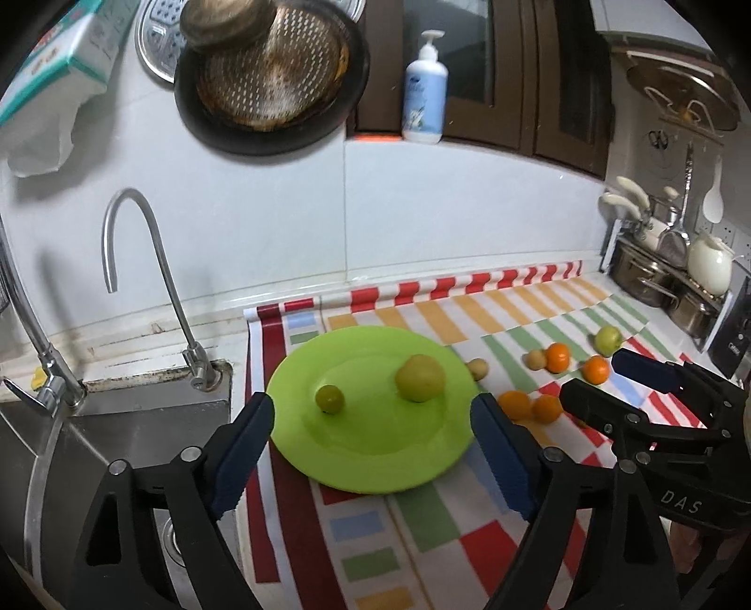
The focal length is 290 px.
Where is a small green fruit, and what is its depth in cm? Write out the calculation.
Position in the image: (329, 399)
Edge pixels: (320, 387), (339, 412)
Apparent span = √((339 - 320)² + (412 - 387)²) = 31 px
Real span ≈ 3.1 cm
Depth = focal length × real span / apparent span = 290 × 3.1 / 31 = 29.0 cm
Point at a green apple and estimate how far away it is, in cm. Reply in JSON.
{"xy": [608, 338], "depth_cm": 33.4}
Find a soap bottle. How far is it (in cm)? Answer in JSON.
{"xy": [425, 89], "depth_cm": 30.1}
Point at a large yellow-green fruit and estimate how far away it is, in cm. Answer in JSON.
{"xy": [419, 377], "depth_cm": 27.6}
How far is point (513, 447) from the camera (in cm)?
7.5
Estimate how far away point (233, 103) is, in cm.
21.3
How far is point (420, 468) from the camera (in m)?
0.222
